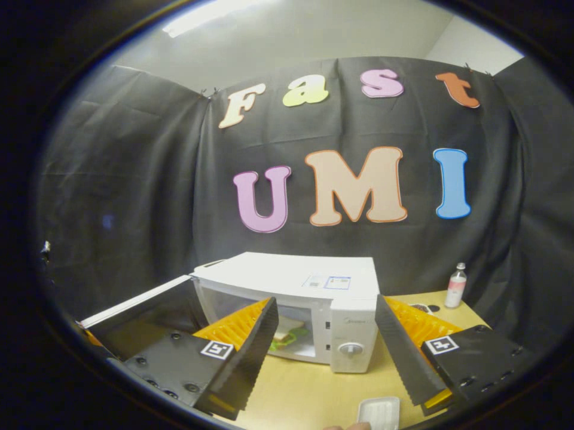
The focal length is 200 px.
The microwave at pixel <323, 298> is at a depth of 0.288 meters.
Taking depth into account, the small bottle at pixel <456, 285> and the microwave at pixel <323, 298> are 0.527 meters apart.
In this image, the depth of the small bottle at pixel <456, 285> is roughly 0.412 meters.
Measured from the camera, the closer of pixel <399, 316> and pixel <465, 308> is pixel <399, 316>.
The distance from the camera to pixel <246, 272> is 0.447 meters.
